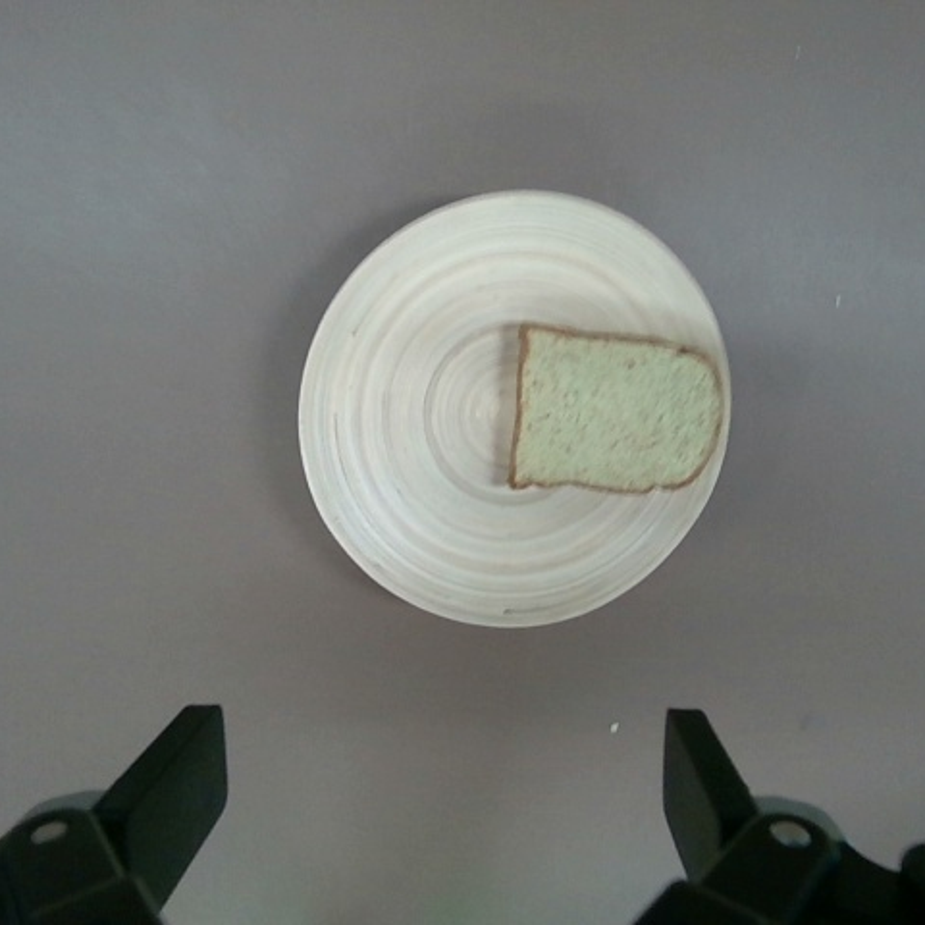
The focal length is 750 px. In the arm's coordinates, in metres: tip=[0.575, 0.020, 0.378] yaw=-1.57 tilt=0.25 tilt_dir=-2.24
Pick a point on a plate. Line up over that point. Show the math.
Plate: pixel (411, 444)
Spot straight below the gripper: (371, 438)
Offset right in the picture ≈ 0.027 m
Offset up in the picture ≈ -0.006 m
Picture right, in the arm's axes = (cos(yaw), sin(yaw)) = (cos(-1.57), sin(-1.57)) = (0.001, -1.000)
Picture up, in the arm's axes = (-sin(yaw), cos(yaw)) = (1.000, 0.001)
Move = offset right * picture right + offset up * picture up = 0.027 * (0.001, -1.000) + (-0.006) * (1.000, 0.001) = (-0.006, -0.027) m
Target = tip + move = (0.575, 0.020) + (-0.006, -0.027) = (0.569, -0.007) m
Distance to move = sqrt((-0.006)^2 + (-0.027)^2) = 0.028 m
Lined up to begin with (within 0.02 m)? 0.028 >= 0.02, so no
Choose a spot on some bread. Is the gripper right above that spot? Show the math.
Bread: pixel (611, 411)
Spot straight below the gripper: (371, 438)
Offset right in the picture ≈ 0.164 m
Offset up in the picture ≈ 0.015 m
Picture right, in the arm's axes = (cos(yaw), sin(yaw)) = (cos(-1.57), sin(-1.57)) = (0.001, -1.000)
Picture up, in the arm's axes = (-sin(yaw), cos(yaw)) = (1.000, 0.001)
Move = offset right * picture right + offset up * picture up = 0.164 * (0.001, -1.000) + 0.015 * (1.000, 0.001) = (0.015, -0.164) m
Target = tip + move = (0.575, 0.020) + (0.015, -0.164) = (0.590, -0.144) m
Distance to move = sqrt(0.015^2 + (-0.164)^2) = 0.165 m
Lined up (within 0.02 m)? 0.165 >= 0.02, so no
